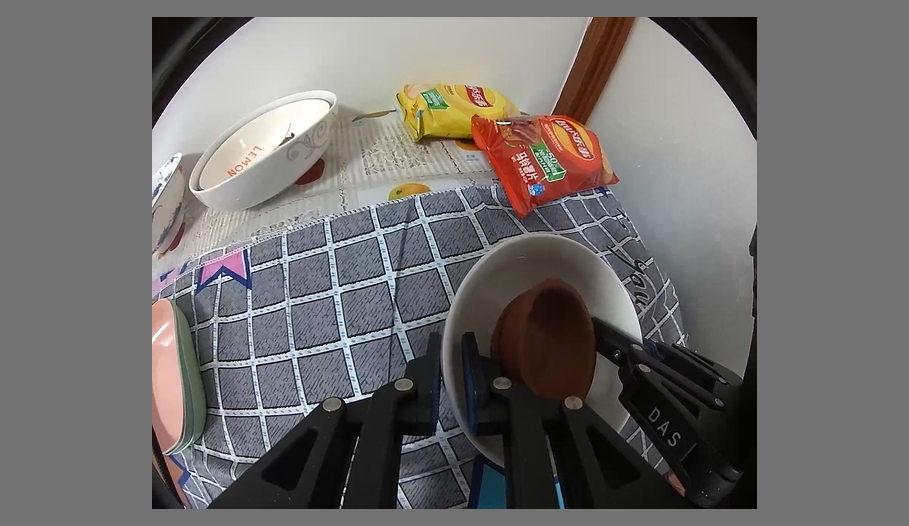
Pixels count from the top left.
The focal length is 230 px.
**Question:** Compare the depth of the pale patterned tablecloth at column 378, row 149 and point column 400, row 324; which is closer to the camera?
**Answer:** That would be point column 400, row 324.

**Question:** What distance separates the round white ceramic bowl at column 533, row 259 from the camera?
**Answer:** Estimated at 0.126m.

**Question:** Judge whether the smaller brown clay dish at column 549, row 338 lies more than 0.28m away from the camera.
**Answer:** no

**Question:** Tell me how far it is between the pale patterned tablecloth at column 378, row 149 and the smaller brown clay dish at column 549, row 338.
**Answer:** Around 0.258m, point to point.

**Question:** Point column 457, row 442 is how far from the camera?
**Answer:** Roughly 0.124m.

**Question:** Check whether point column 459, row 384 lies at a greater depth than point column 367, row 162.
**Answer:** no

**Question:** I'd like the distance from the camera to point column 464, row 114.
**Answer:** Depth: 0.224m.

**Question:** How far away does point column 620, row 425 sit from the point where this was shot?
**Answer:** Roughly 0.083m.

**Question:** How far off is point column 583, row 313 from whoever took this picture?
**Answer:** Point column 583, row 313 sits about 0.120m away.

